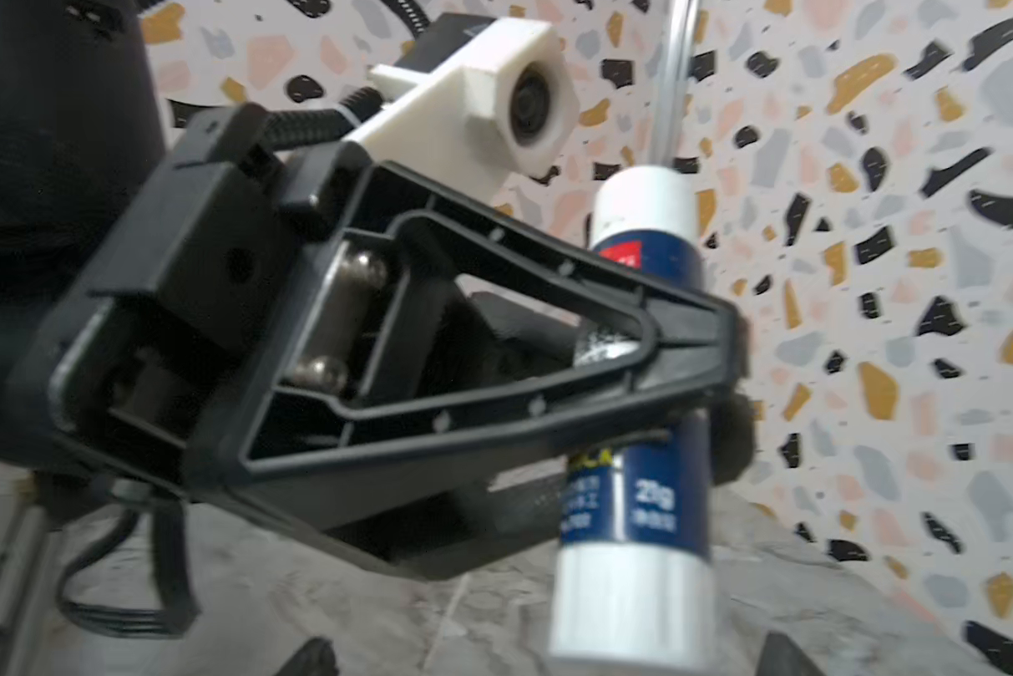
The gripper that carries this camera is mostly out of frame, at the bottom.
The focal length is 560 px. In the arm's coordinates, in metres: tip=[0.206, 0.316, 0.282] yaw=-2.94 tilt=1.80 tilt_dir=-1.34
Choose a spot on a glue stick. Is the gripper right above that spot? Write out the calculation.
Glue stick: pixel (635, 583)
Spot straight below the gripper: (541, 664)
Error right in the picture ≈ 0.011 m
Error up in the picture ≈ -0.009 m, after correcting for the viewing angle (in raw pixels, the point is above the landing spot)
Picture right, in the arm's axes = (cos(yaw), sin(yaw)) = (cos(-2.94), sin(-2.94)) = (-0.980, -0.200)
Picture up, in the arm's axes = (-sin(yaw), cos(yaw)) = (0.200, -0.980)
Move = error right × picture right + error up × picture up = 0.011 × (-0.980, -0.200) + (-0.009) × (0.200, -0.980) = (-0.013, 0.007) m
Goal = tip + move = (0.206, 0.316) + (-0.013, 0.007) = (0.193, 0.323) m
Length of the move = √((-0.013)² + 0.007²) = 0.015 m
Lined up (within 0.02 m)? 0.015 < 0.02, so yes
